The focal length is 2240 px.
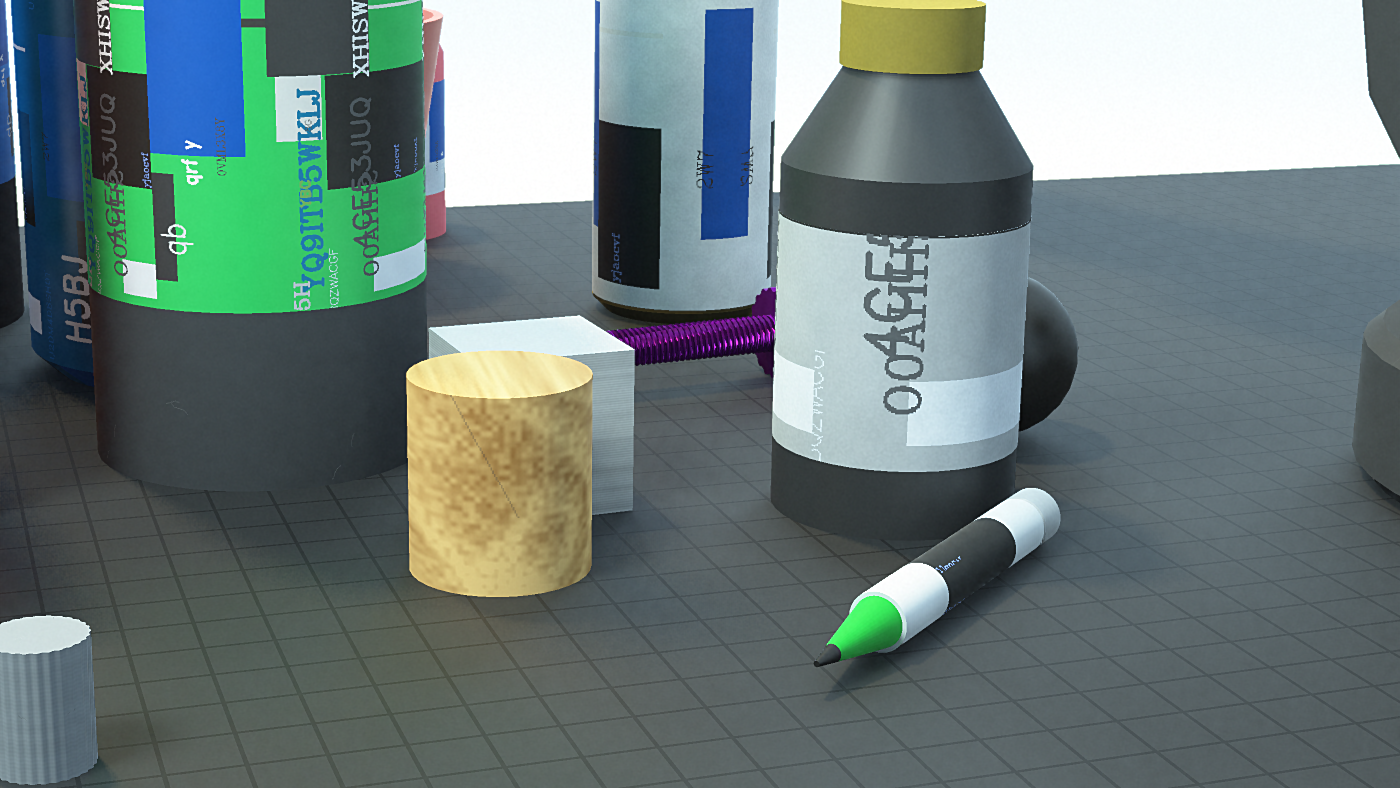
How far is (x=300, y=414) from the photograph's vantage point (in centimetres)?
48.8

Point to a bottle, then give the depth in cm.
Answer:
(901, 283), 45.2 cm

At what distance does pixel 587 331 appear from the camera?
48.8cm

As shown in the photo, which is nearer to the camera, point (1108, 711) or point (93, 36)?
point (1108, 711)

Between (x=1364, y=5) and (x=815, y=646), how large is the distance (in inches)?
7.82

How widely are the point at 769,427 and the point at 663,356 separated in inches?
1.59

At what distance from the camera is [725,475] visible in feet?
1.667

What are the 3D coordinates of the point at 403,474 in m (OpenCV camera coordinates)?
(-0.067, 0.018, 0.504)

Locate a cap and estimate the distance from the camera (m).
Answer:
(46, 700), 0.345 m

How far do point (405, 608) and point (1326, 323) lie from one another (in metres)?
0.345

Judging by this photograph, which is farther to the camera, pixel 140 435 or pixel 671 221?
pixel 671 221

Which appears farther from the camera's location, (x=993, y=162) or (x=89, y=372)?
(x=89, y=372)

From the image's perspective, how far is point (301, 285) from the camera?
48.1 centimetres

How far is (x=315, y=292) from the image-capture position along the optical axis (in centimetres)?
48.3

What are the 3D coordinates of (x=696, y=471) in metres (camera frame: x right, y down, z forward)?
(-0.001, 0.018, 0.511)

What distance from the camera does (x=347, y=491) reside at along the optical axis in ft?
1.613

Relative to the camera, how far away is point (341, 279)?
1.593 ft

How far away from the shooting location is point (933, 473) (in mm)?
464

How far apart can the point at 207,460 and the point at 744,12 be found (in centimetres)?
21.8
